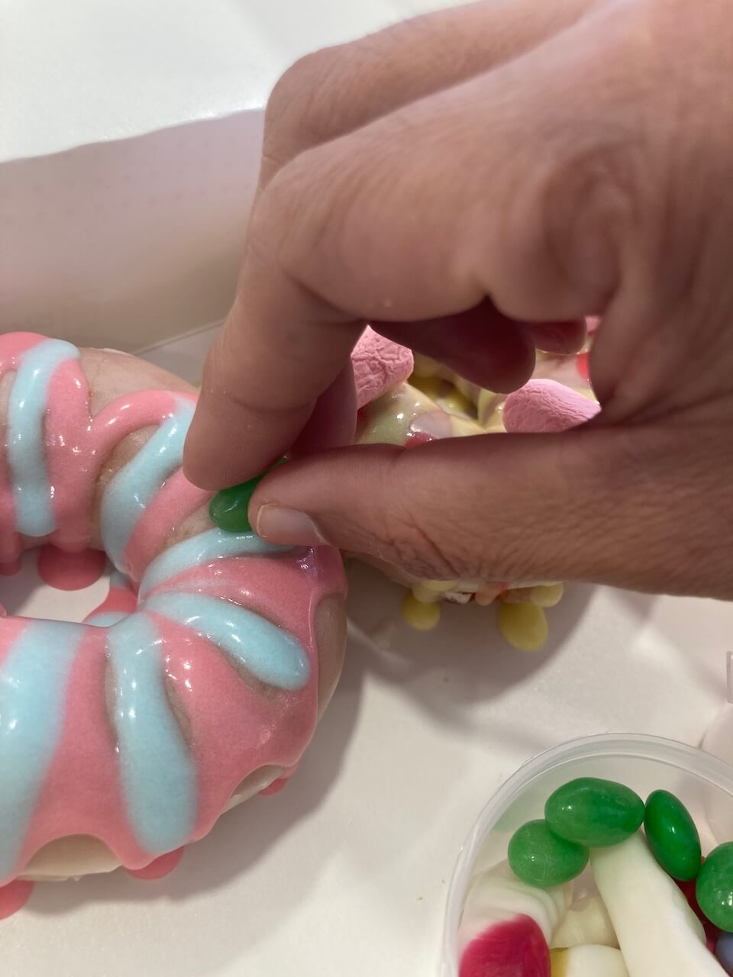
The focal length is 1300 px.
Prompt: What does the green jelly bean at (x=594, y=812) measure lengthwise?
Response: 2cm.

